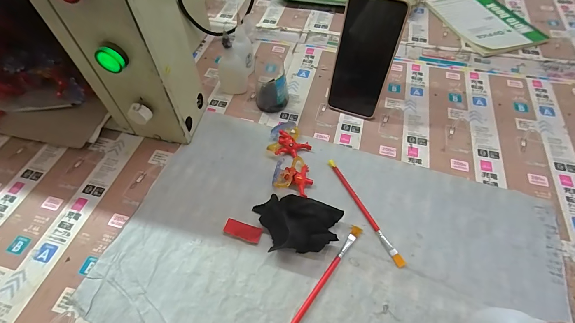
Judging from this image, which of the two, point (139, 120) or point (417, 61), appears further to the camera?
point (417, 61)

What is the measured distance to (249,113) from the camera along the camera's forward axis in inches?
18.02

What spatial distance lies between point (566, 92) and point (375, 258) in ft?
1.426

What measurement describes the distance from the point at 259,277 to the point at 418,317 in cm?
16.7

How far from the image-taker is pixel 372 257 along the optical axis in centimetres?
32.6

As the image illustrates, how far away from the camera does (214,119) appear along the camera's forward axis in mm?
448

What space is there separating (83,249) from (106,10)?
0.849 ft

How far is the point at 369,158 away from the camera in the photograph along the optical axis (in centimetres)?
40.3

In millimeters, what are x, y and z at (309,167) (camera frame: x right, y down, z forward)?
(29, 8, 392)

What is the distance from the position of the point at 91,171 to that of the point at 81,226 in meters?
0.082

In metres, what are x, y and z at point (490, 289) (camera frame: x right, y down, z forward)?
(0.215, 0.136, 0.307)

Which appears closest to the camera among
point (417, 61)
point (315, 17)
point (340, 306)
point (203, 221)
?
point (340, 306)

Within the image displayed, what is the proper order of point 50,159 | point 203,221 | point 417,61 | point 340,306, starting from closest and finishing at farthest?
point 340,306, point 203,221, point 50,159, point 417,61

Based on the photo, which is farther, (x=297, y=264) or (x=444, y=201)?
(x=444, y=201)

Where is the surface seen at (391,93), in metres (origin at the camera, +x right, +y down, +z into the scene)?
(0.172, -0.112, 0.478)

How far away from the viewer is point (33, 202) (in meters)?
0.369

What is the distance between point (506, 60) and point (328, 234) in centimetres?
46.8

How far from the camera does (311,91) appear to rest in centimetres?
48.5

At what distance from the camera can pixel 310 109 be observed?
0.460 metres

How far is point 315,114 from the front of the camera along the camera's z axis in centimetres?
45.4

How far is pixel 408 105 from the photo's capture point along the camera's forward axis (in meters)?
0.461

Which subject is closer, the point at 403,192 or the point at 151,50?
the point at 151,50

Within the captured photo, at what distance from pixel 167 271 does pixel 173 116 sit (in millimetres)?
188
